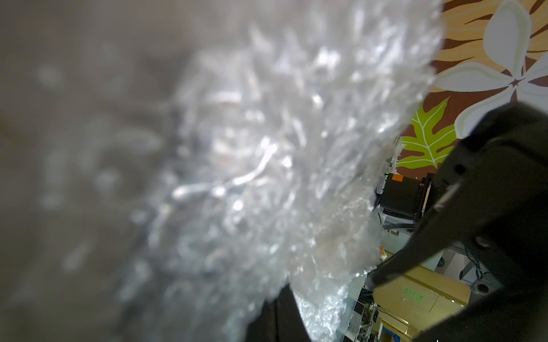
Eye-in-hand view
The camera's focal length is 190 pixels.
Depth to the spot at pixel (426,197), please.
Around 315 millimetres
Estimate the camera's range to the spot at pixel (449,25).
Around 419 millimetres
Q: distance between the spot at pixel (404,199) and the spot at pixel (492,28)?
Around 389 millimetres
